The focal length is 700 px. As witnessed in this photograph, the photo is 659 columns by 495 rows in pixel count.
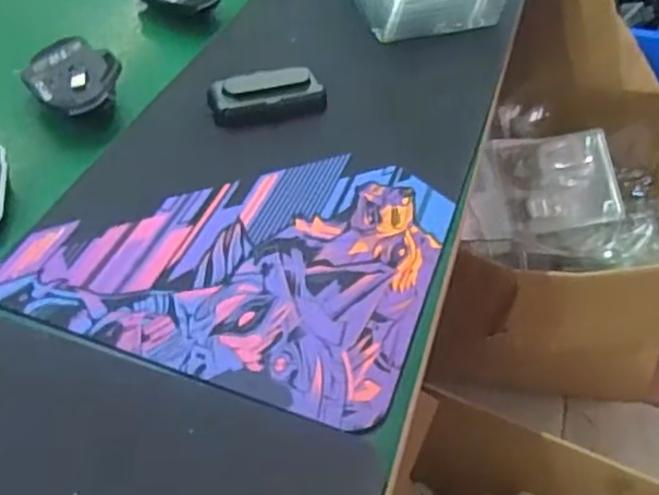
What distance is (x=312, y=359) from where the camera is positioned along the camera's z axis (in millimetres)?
488

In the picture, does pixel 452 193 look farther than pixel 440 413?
No

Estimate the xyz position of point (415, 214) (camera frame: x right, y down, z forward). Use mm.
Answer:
(72, -28, 579)

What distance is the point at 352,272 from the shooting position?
538mm

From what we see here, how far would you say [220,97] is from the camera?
632 mm

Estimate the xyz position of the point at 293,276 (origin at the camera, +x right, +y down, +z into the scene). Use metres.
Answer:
(-0.026, 0.021, 0.532)

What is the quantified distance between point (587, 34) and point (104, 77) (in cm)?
80.4

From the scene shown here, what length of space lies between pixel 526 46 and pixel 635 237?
35.8 cm

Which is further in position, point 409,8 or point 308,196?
point 409,8

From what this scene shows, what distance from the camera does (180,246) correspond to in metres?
0.542

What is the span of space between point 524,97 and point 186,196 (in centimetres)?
79.0

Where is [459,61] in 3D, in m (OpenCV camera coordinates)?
(0.142, -0.203, 0.743)

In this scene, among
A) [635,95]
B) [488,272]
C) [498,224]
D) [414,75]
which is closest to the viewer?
[414,75]

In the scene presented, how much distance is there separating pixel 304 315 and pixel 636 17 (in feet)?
3.319

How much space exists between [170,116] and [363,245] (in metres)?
0.213

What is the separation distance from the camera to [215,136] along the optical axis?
2.040 feet

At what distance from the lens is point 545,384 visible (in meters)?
1.252

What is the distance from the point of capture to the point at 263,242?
552 mm

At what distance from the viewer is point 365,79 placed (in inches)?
28.11

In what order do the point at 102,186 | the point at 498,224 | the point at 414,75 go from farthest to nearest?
the point at 498,224 → the point at 414,75 → the point at 102,186

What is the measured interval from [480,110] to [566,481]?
454 mm

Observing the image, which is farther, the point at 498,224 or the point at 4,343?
the point at 498,224

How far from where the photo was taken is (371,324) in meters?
0.509
